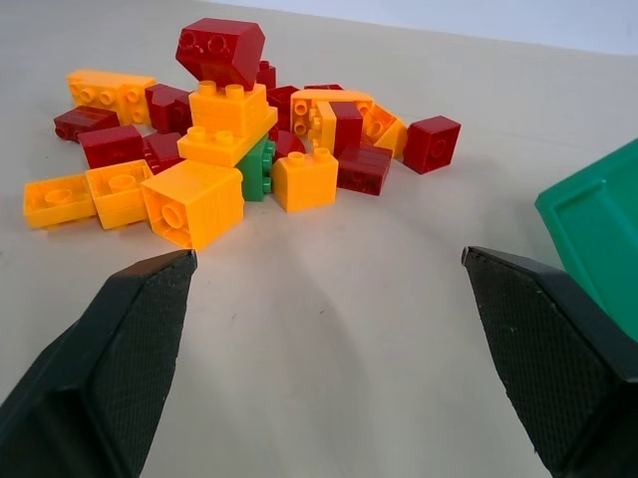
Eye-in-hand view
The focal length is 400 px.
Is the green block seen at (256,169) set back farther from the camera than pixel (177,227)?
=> yes
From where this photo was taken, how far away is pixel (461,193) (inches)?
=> 9.9 in
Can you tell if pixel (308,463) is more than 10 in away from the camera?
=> no
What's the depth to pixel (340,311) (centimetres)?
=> 17.6 cm
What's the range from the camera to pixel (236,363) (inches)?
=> 6.0 in
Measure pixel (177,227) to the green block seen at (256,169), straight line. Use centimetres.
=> 5.4 cm
